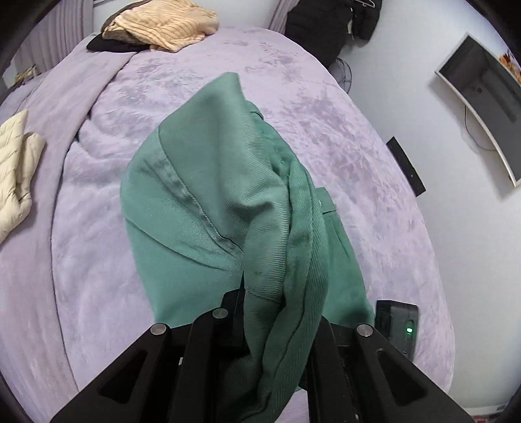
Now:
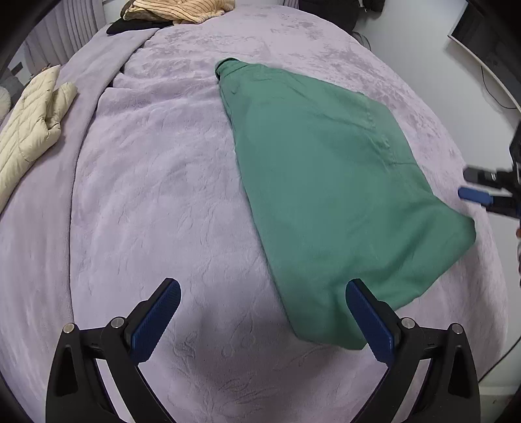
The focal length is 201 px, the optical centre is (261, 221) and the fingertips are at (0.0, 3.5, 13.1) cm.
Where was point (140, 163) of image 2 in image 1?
[108, 260]
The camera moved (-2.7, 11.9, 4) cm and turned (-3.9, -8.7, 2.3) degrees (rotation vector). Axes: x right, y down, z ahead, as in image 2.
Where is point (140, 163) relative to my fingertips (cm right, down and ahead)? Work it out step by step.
Match in image 1: (108, 260)
Lens distortion: too large to triangulate
Depth ≈ 21.1 cm
Right of the camera ≈ -15.2 cm
Down from the camera ≈ -7.3 cm
From the fingertips = (right, down, depth) - fingertips = (-15.2, -7.3, 21.1) - (0.0, 3.5, 13.1) = (-15.2, -10.8, 8.0) cm
Between the fingers? no
